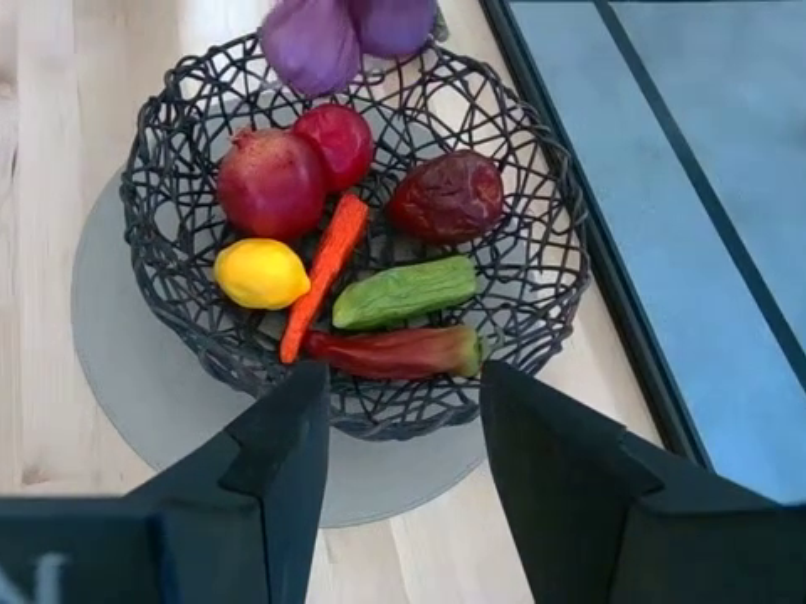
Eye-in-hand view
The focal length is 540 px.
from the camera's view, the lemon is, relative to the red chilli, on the left.
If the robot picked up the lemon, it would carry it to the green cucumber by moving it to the right in the frame.
